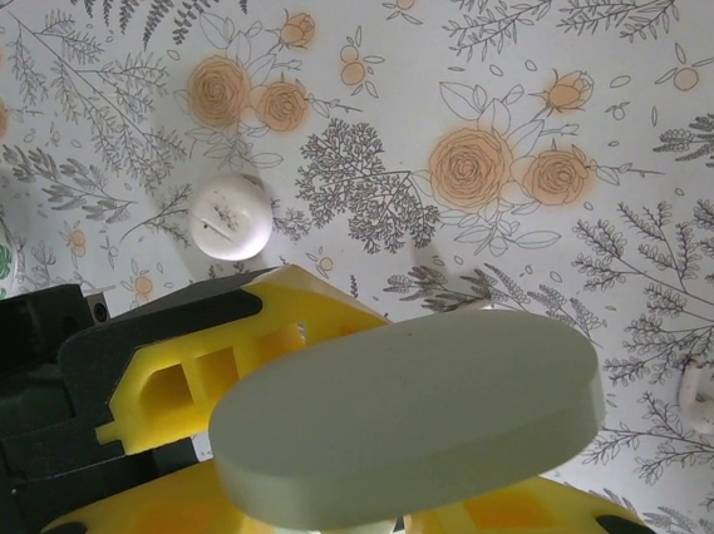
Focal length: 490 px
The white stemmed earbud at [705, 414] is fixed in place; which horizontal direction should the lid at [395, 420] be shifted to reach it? right
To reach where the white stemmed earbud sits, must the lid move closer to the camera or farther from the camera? farther
